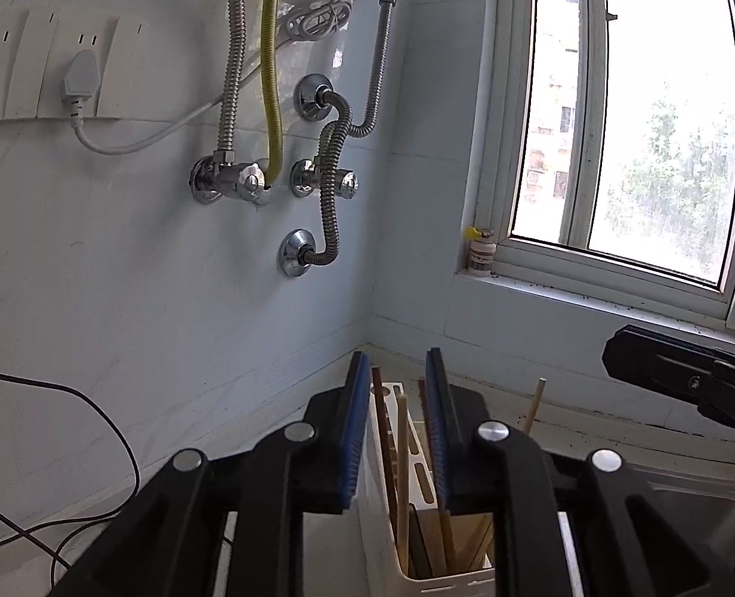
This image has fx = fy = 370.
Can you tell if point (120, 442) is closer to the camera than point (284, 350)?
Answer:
Yes.
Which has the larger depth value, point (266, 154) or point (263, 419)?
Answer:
point (263, 419)
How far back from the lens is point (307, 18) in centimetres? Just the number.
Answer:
31.3
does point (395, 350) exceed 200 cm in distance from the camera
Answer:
No.
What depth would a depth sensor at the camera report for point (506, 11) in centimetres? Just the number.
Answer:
44.7
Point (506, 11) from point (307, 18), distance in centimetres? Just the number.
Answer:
37.6
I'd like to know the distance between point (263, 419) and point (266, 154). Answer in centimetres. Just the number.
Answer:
34.9
